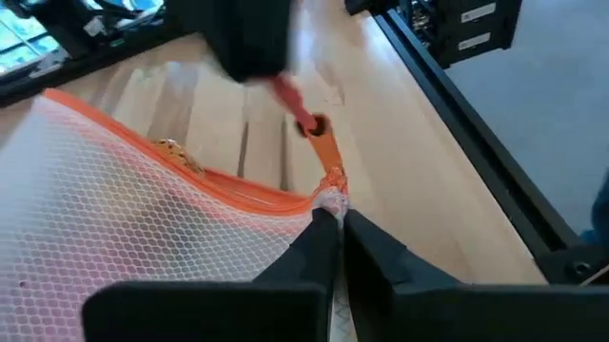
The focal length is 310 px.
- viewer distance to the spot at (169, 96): 32 cm
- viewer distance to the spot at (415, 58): 26 cm
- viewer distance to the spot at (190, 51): 37 cm
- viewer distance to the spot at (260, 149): 23 cm
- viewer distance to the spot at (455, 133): 19 cm
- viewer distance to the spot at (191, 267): 14 cm
